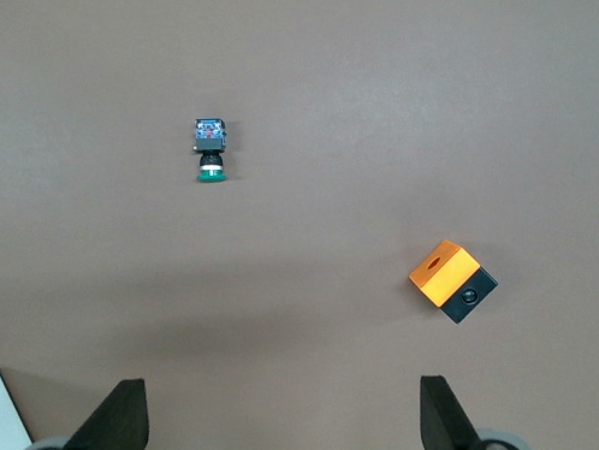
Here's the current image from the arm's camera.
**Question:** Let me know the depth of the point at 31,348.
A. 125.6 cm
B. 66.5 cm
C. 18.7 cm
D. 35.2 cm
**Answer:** B

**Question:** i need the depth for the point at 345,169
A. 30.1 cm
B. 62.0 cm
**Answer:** B

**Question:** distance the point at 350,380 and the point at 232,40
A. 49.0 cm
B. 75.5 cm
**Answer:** A

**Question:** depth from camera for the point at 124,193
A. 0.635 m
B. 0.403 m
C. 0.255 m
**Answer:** A

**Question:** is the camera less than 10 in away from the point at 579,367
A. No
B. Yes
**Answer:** A

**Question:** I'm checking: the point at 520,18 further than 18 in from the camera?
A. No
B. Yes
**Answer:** B

